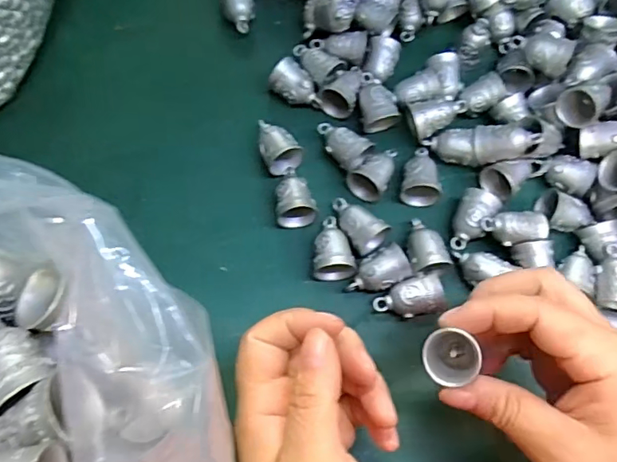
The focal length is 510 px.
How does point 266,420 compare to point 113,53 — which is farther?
point 113,53

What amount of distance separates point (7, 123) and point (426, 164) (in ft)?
0.882

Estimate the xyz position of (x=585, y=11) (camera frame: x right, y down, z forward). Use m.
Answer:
(0.186, -0.148, 0.353)

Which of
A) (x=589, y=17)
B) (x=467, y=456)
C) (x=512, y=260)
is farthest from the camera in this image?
(x=589, y=17)

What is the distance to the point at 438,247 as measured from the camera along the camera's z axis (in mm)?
306

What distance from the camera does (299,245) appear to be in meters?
0.320

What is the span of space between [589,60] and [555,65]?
2.1 cm

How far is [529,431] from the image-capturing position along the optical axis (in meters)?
0.215

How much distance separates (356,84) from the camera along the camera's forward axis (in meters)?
0.341

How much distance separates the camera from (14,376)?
153mm

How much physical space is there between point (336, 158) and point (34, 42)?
0.205m

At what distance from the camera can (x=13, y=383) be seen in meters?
0.152

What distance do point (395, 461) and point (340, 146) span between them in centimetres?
18.6

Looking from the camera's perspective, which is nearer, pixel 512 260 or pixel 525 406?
pixel 525 406

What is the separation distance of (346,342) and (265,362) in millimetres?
38

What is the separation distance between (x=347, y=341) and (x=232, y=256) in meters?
0.109

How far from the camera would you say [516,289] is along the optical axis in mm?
237

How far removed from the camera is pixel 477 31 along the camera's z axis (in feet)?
1.153

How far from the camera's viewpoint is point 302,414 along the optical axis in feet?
0.648

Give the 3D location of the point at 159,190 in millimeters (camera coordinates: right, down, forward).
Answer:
(-91, -25, 315)

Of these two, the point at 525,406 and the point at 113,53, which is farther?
the point at 113,53

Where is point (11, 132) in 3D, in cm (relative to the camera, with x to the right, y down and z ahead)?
(-18.9, -6.2, 32.5)

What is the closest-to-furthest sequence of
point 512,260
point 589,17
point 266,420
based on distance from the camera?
point 266,420 → point 512,260 → point 589,17
